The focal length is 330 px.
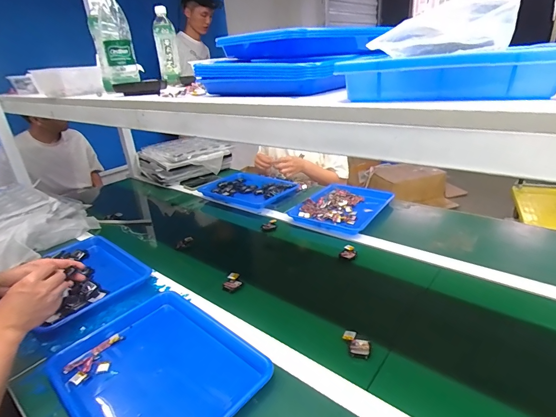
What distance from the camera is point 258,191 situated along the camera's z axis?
3.951 ft

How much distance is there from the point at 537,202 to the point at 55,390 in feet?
7.755

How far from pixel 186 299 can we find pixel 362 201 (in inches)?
25.71

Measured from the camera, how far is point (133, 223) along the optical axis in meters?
1.084

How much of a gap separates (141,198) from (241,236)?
31.81 inches

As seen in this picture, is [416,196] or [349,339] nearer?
[349,339]

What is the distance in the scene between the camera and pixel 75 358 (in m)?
0.583

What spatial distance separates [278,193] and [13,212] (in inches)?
30.16

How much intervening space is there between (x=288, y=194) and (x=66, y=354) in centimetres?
75.9

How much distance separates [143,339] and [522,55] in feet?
2.247

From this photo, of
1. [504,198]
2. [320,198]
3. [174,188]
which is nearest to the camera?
[320,198]

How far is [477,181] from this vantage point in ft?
7.819

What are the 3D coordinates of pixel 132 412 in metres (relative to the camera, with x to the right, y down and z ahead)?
(-0.216, 0.304, 0.496)

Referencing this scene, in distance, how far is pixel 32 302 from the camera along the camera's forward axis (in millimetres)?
548

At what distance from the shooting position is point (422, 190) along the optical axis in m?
2.435

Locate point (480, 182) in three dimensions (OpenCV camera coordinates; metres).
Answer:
(1.437, -0.187, 2.368)

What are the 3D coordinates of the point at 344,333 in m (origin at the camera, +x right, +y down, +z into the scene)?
(0.117, 0.219, 0.586)

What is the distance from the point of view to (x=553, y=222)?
181.7 centimetres

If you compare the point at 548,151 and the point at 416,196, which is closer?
the point at 548,151

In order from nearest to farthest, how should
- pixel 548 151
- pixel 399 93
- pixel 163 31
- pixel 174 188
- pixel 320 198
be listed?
pixel 548 151
pixel 399 93
pixel 163 31
pixel 320 198
pixel 174 188

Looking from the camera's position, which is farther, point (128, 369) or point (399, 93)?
point (128, 369)

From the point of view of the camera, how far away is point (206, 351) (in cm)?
57.5

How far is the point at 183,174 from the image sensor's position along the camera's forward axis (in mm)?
1374
